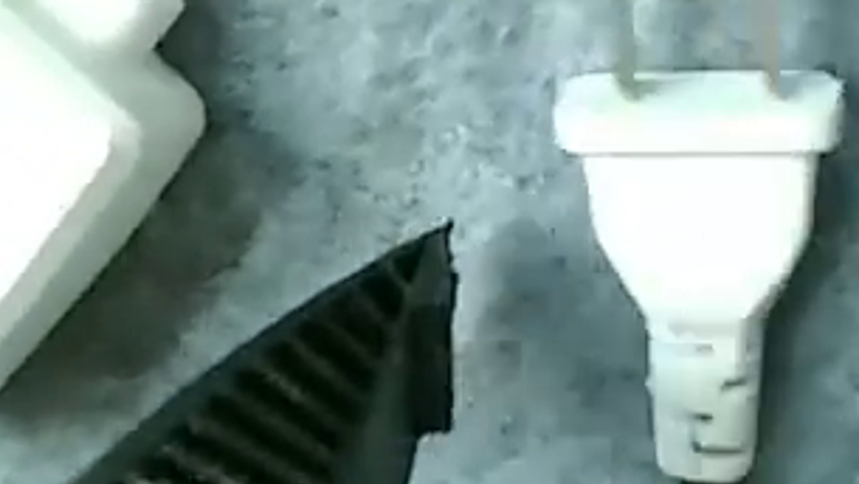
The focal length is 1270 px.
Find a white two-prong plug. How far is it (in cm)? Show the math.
Pixel: (699, 156)
Edge pixels: (698, 71), (698, 482)
Span in the image = 482 - 71 = 411 px
Real span: about 4.1 cm
Distance = focal length * real span / span in the image = 1270 * 4.1 / 411 = 12.7 cm
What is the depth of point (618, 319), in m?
0.129
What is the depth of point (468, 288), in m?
0.131
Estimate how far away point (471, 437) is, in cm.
13.5
